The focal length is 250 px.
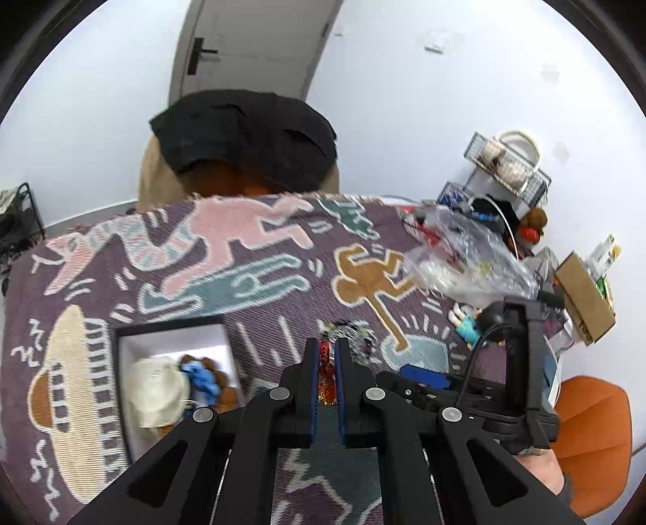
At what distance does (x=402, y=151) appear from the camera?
0.935 m

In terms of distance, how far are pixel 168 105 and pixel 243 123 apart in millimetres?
1039

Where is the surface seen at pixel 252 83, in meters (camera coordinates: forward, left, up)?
(1.103, 0.440, 1.193)

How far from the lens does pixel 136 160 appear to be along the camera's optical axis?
3.446 feet

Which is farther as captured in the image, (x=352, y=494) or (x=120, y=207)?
(x=120, y=207)

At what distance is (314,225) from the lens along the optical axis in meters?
0.426

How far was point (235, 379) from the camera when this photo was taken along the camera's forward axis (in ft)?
0.591

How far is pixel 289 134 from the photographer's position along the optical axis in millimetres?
527

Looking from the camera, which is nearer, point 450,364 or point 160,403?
point 160,403

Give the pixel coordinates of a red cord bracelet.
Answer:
[325,370]

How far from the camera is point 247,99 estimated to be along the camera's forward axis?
0.465 m

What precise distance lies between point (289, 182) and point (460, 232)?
0.404 m

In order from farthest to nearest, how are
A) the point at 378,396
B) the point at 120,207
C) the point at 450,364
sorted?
the point at 120,207
the point at 450,364
the point at 378,396

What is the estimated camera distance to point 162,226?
30.0 centimetres

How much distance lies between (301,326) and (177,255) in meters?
0.194

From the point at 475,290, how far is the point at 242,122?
58.7 centimetres

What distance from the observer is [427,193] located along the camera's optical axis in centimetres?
90.1

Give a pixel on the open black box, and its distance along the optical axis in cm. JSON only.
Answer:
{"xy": [174, 335], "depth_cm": 18.8}

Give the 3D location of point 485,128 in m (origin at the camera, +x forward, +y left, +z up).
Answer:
(0.612, -0.563, 0.535)
